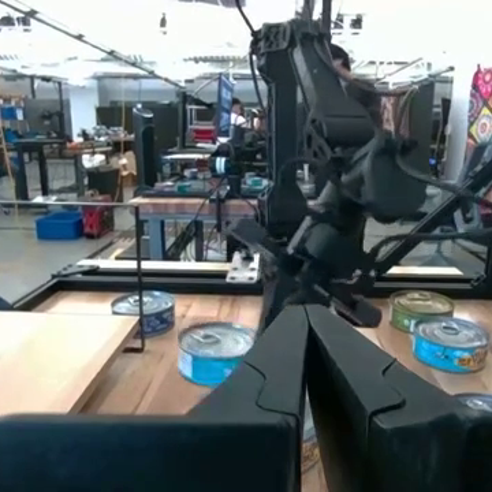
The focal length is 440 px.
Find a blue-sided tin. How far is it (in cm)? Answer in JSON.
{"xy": [451, 342], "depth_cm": 49.7}
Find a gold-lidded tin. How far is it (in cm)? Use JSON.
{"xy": [418, 306], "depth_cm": 60.4}
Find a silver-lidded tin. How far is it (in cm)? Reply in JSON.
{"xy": [157, 321], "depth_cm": 58.3}
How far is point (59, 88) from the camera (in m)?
4.077
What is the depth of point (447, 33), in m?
3.697
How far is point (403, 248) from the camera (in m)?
0.708
